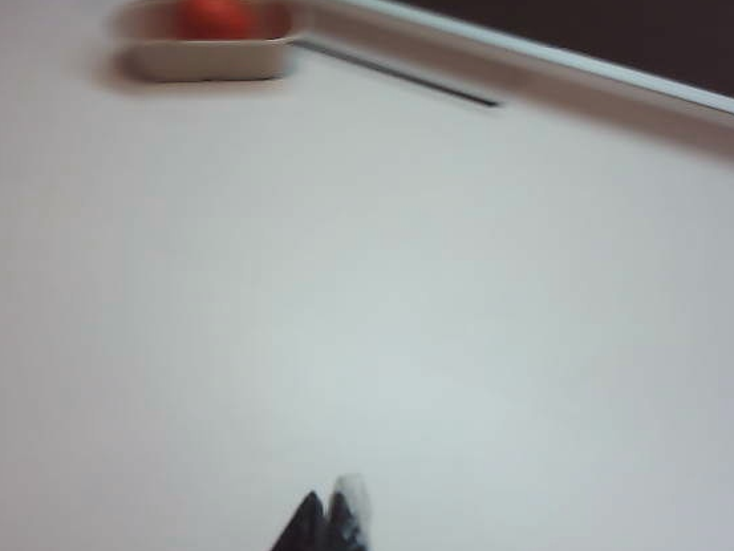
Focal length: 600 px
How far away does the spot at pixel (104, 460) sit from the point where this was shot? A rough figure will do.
13 inches
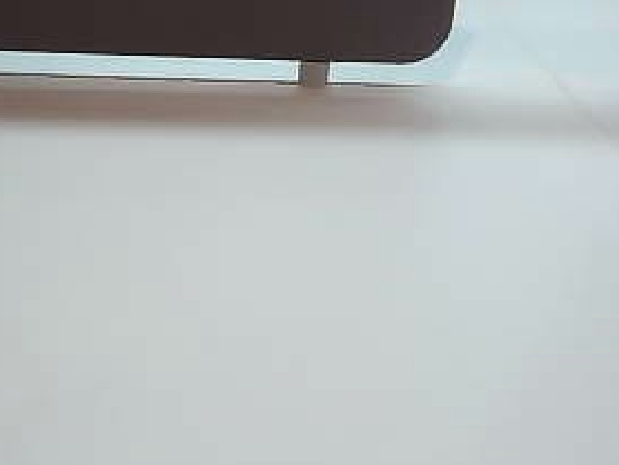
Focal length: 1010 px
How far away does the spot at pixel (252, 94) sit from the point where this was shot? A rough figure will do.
30 inches
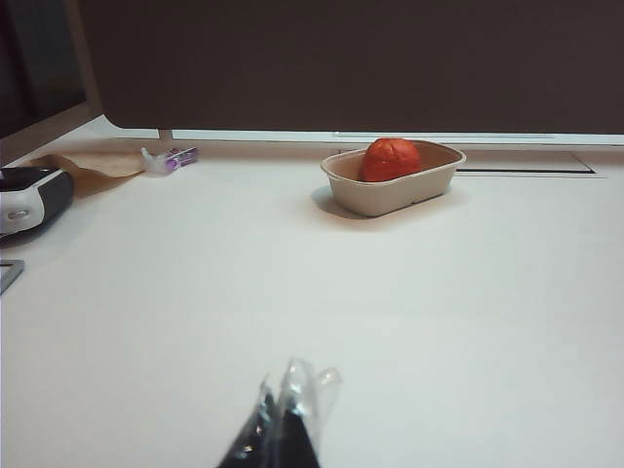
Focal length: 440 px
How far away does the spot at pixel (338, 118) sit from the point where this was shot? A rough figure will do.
30 inches
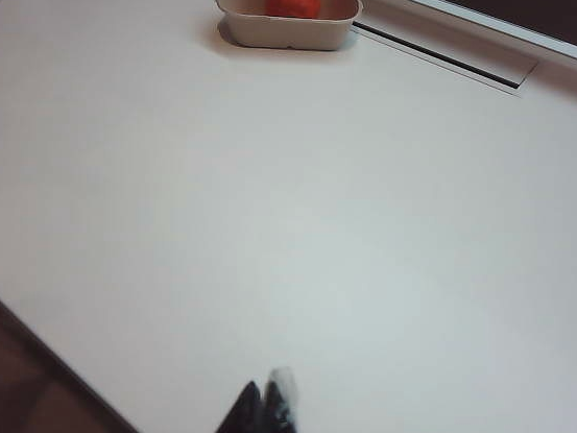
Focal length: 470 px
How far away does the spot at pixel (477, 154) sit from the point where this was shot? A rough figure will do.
20 inches
